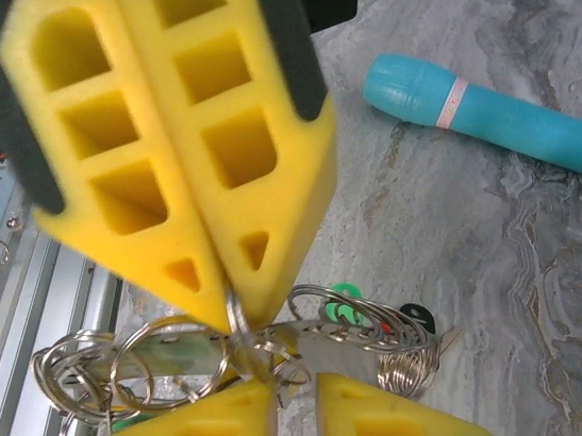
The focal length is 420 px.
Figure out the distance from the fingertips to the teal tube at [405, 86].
The gap is 0.266 m.
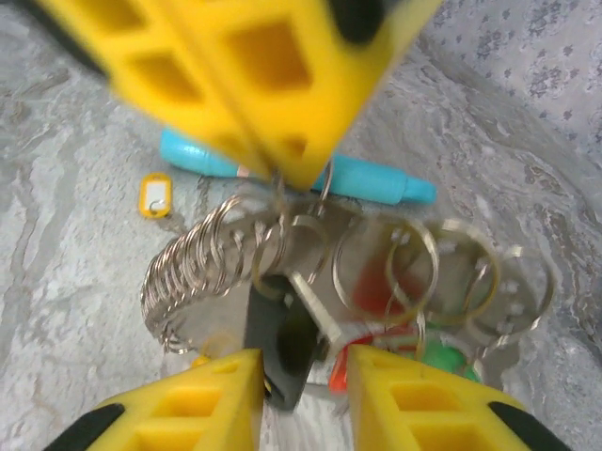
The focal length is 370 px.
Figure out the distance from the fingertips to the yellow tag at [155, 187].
The gap is 0.229 m.
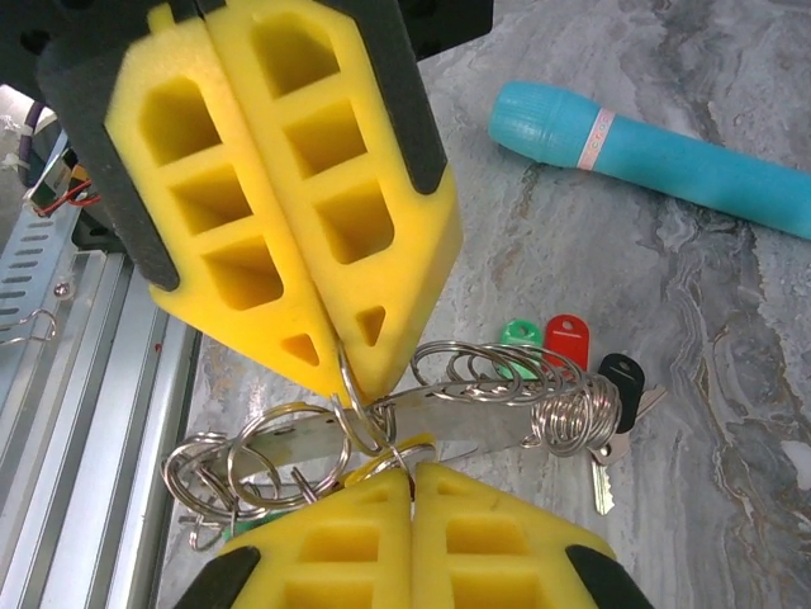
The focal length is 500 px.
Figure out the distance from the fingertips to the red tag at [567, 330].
The gap is 0.172 m.
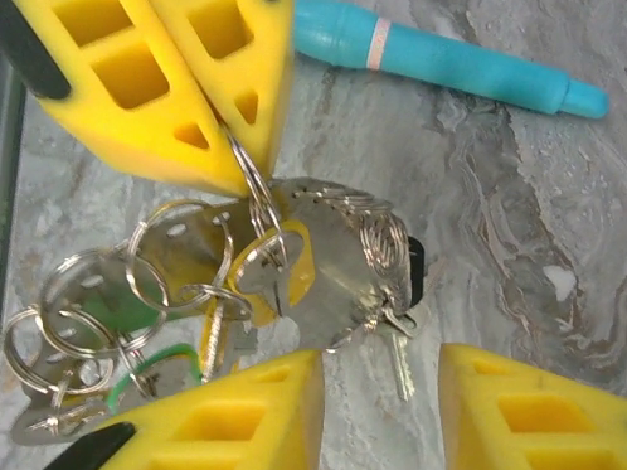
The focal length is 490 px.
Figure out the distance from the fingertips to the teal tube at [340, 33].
The gap is 0.284 m.
